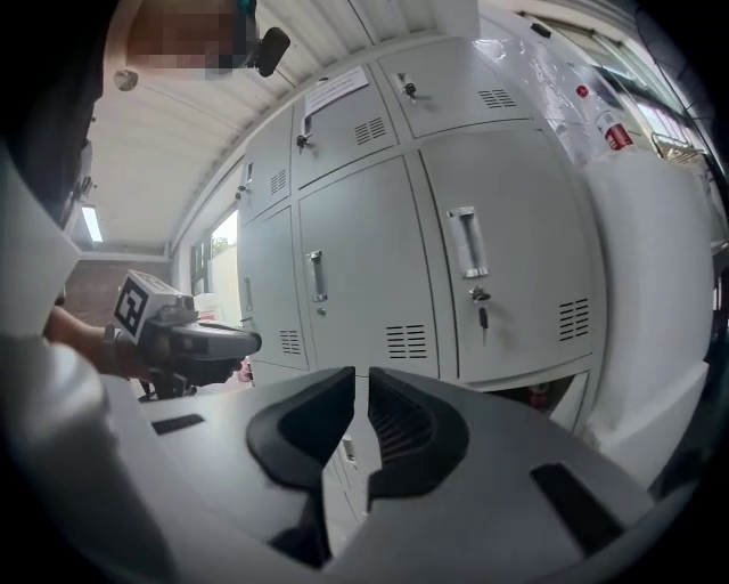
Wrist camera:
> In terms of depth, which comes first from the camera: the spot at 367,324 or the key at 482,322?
key at 482,322
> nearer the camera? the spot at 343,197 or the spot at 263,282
spot at 343,197
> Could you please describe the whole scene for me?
A bank of grey metal lockers with vents, handles and locks fills the middle of this wide-angle view, with a gripper's dark-tipped jaws in the foreground. On the left, a person whose face is blurred out is holding a device with a black-and-white square marker on it. A large white wrapped or padded-looking object stands to the right, under a pale ridged ceiling.
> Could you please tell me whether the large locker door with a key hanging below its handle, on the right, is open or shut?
That locker door is shut.
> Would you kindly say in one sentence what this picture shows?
The picture shows a fisheye view from a gripper facing a set of grey metal lockers, with a person holding a marked device on the left.
